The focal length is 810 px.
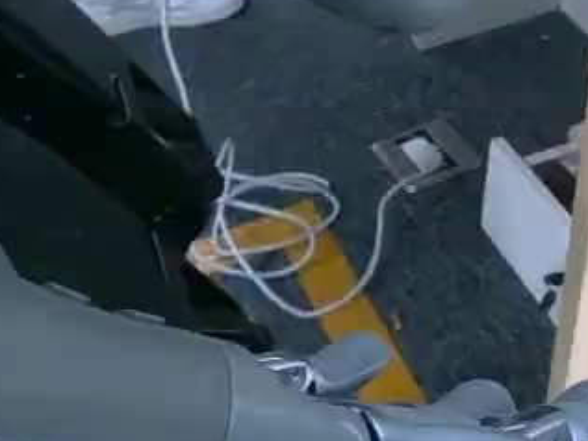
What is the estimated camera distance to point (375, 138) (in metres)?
0.99

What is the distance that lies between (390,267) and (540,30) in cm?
50.3

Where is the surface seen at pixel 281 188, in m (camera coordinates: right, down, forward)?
(-0.010, -0.038, 0.947)

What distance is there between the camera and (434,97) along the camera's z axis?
1038mm

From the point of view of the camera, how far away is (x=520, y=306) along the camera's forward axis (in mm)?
799

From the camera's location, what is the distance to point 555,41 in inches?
43.60

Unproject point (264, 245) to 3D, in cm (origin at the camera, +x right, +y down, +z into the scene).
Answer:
(-2.6, 2.6, 89.2)

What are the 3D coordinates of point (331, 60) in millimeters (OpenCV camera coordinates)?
(54, -221, 1111)

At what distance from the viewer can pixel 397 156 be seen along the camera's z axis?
38.02 inches

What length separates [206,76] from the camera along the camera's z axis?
1108 millimetres

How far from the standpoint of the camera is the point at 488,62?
3.544 ft

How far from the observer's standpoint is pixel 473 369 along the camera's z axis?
2.482 feet

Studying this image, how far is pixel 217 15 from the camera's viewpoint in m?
1.20
